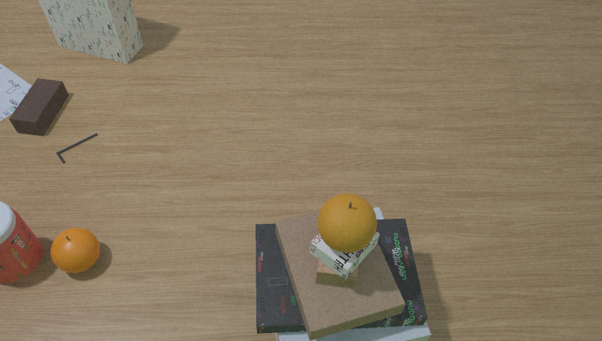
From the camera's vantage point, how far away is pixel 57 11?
93.3 centimetres

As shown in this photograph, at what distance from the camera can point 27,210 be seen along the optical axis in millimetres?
770

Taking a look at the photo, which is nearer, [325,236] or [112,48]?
[325,236]

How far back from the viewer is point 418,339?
60.5cm

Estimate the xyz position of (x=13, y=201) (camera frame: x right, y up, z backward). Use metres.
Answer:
(-0.454, -0.049, -0.780)

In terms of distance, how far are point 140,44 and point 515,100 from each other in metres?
0.752

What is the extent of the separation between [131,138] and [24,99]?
0.653 feet

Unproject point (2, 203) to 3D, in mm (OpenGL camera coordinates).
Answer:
(-395, -44, -655)

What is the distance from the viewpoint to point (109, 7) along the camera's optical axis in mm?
882

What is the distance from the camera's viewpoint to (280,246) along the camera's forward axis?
0.630m

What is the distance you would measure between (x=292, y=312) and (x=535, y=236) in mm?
421

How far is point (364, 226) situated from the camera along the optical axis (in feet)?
1.651

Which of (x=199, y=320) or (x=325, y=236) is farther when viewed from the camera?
(x=199, y=320)

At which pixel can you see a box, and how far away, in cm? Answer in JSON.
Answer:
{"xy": [335, 300], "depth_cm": 56.7}

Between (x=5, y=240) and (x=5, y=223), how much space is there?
0.022 metres

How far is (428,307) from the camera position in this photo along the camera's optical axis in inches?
27.24

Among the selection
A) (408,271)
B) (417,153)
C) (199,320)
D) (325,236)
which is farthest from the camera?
(417,153)

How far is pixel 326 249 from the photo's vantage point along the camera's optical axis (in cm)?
54.4
